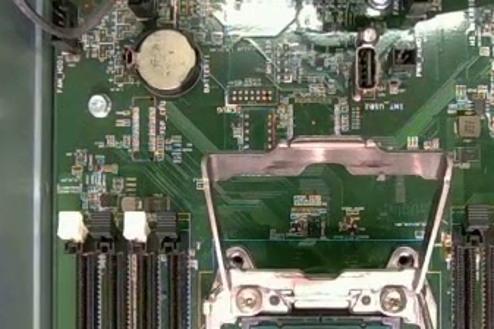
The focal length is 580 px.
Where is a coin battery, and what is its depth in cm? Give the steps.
Pixel: (169, 60)
Edge pixels: (166, 30), (166, 96)
Size in the image = 96 - 30 = 66 px
Actual size ≈ 2.2 cm
Distance = focal length · actual size / size in the image = 580 · 2.2 / 66 = 19.3 cm
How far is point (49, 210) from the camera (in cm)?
19.5
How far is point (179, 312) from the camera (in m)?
0.192
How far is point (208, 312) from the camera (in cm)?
19.1
